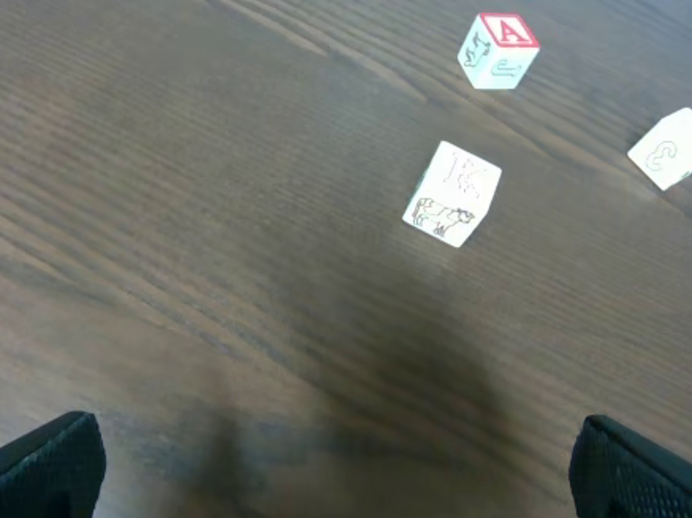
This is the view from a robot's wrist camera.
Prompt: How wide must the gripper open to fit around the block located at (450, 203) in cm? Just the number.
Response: 3.1

